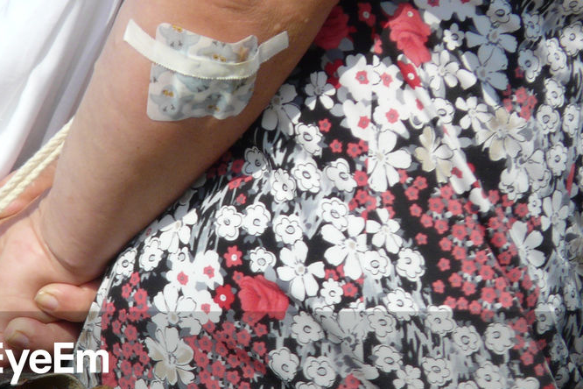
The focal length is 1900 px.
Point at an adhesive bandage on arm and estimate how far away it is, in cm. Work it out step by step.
Pixel: (200, 70)
Edge pixels: (151, 70), (284, 49)
Span in the image = sqrt((284 - 151)**2 + (70 - 49)**2) = 135 px
Physical span ~ 7.4 cm
Distance from the camera = focal length * physical span / span in the image = 1900 * 7.4 / 135 = 104.1 cm
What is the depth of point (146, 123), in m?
1.073
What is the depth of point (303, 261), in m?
1.077
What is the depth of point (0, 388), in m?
1.183
